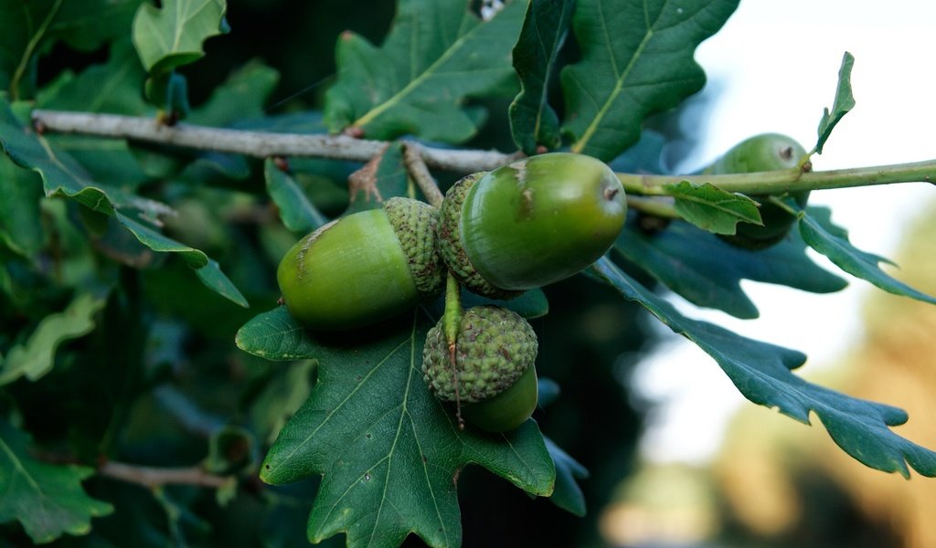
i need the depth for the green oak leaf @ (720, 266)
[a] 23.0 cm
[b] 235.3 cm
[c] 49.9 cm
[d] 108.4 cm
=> a
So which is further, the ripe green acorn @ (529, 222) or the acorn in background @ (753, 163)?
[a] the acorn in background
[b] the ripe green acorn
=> a
